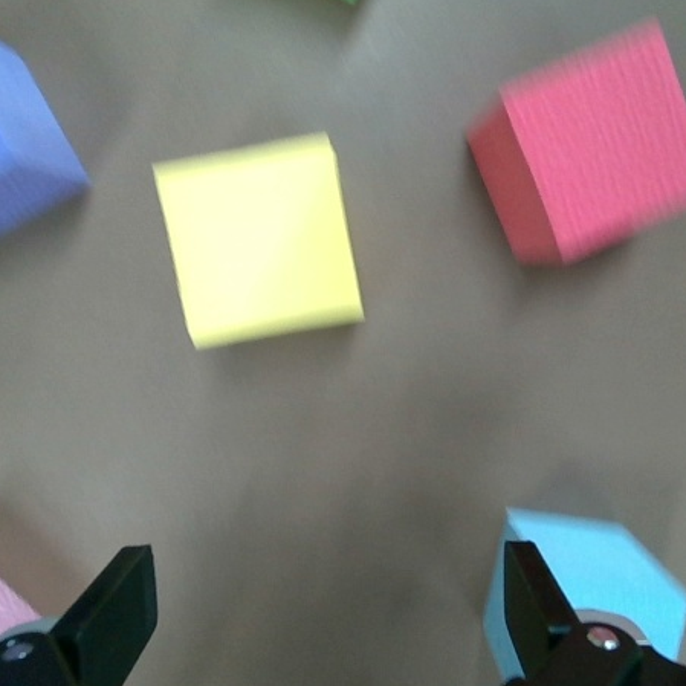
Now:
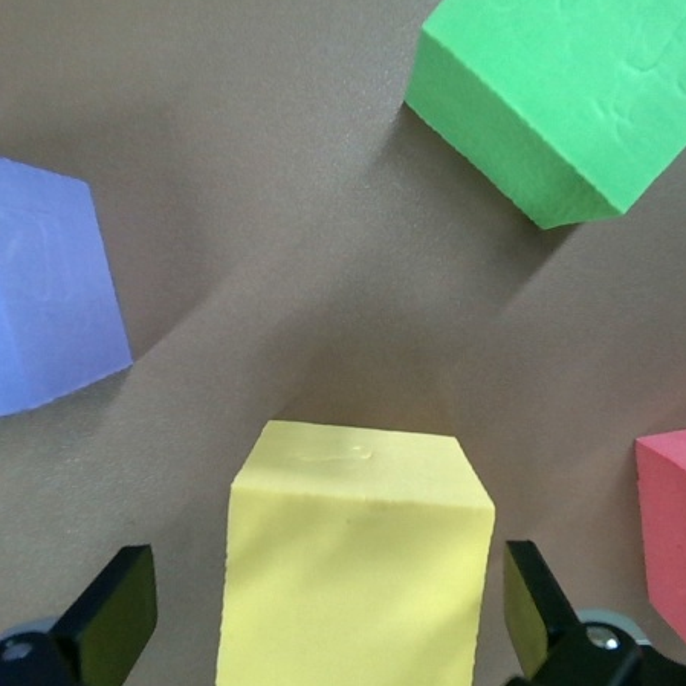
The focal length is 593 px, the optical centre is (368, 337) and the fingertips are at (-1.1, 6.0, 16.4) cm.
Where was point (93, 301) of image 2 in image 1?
[47, 130]
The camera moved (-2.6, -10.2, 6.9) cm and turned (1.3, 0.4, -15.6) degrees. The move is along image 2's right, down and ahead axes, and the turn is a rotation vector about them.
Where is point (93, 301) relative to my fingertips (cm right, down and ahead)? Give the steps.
Same point in image 1: (47, 130)
Lens distortion: small
With the camera's turn undone = (47, 130) rotated by (-1.3, -0.4, 15.6) degrees = (110, 66)
Disparity in y = 66 - 301 = -235 px
Pixels from centre = 66 - 337 = -271 px
Depth = (focal length * move down - pixels from centre * move ahead) / disparity = (593 * (-10.2) - (-271) * 6.9) / (-235) = (-6048.6 - (-1869.9)) / (-235) = -4178.7 / (-235) = 17.8 cm
Right of the camera = (x - centre x) * depth / focal length = (93 - 368) * 17.8 / 593 = -8.3 cm
Down from the camera = (y - centre y) * depth / focal length = (301 - 337) * 17.8 / 593 = -1.1 cm
Offset = (right, down, depth) - fingertips = (-8.3, -1.1, 17.8) - (-1.1, 6.0, 16.4) = (-7.2, -7.1, 1.4) cm
Is that point where the fingertips would close? no
